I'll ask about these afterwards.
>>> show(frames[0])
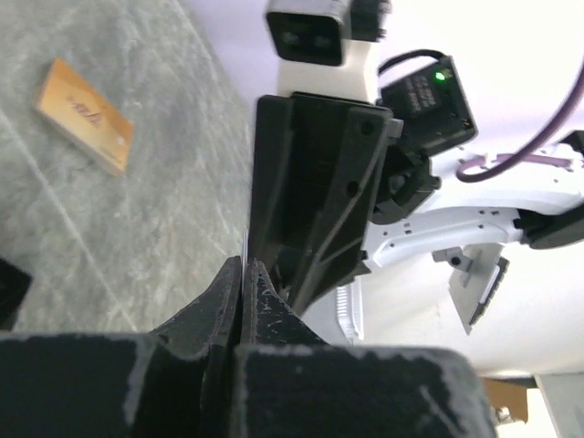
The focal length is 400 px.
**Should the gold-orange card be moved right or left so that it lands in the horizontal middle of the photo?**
right

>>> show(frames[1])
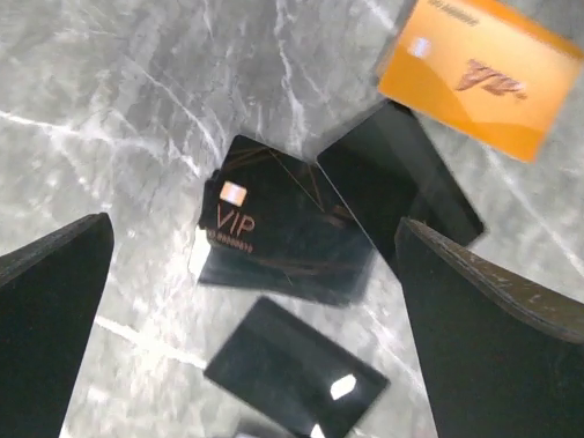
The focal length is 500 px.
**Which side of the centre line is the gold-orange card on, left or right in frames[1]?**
right

